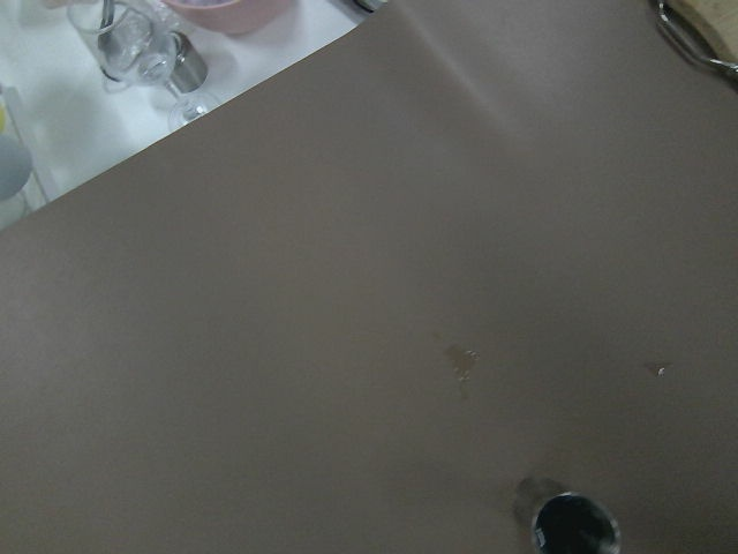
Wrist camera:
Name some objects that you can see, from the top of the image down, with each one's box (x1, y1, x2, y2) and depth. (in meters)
1. clear wine glass: [67, 0, 218, 130], 0.485 m
2. silver metal cup: [171, 31, 208, 93], 0.634 m

